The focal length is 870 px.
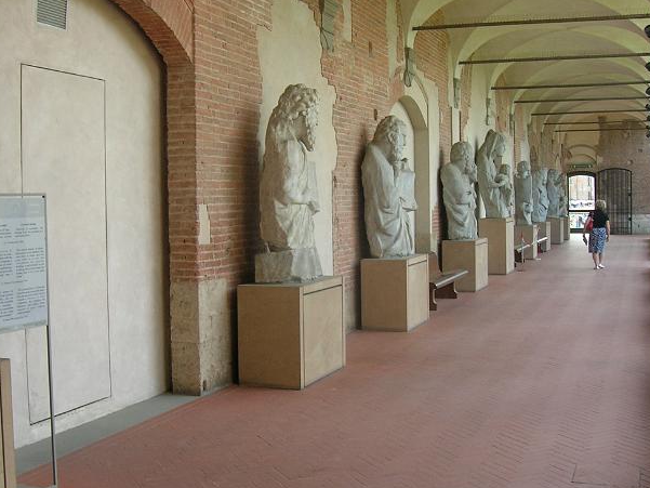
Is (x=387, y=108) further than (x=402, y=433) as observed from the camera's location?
Yes

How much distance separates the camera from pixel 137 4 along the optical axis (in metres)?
6.96

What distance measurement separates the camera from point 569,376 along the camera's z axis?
8.29m

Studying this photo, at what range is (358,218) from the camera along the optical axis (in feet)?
38.8

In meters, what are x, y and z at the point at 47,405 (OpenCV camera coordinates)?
(-2.02, 1.17, 6.31)

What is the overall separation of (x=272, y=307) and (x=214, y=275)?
0.60 meters

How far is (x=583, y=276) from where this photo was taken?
1849cm

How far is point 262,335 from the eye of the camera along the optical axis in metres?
7.98

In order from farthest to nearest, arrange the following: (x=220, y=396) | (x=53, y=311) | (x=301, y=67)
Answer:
(x=301, y=67) → (x=220, y=396) → (x=53, y=311)

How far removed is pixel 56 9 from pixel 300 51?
394 cm

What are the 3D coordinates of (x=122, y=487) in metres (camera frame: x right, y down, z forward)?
(-1.21, 1.46, 5.22)

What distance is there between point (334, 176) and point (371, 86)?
2.27m

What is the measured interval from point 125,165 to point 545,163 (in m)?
32.0

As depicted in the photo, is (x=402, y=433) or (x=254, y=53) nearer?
(x=402, y=433)

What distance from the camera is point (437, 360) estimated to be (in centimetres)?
914

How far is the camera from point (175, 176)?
7.66m

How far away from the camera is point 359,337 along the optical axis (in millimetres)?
10862

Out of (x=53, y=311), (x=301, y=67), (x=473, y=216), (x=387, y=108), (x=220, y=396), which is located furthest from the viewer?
(x=473, y=216)

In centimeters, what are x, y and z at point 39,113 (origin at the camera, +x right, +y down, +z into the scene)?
(-206, -95, 626)

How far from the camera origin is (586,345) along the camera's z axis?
10006 millimetres

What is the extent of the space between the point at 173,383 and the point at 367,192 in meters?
4.66

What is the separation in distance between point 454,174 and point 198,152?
9680 millimetres

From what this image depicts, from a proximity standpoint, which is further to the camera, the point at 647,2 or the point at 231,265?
the point at 647,2
